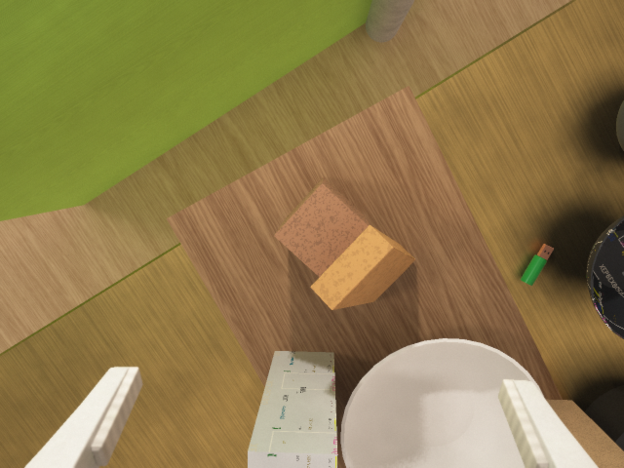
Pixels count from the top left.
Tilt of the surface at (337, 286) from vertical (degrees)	68
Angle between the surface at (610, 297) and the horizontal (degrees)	56
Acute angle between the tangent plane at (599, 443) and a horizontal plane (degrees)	90
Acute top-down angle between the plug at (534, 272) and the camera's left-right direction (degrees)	64
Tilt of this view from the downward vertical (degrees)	9
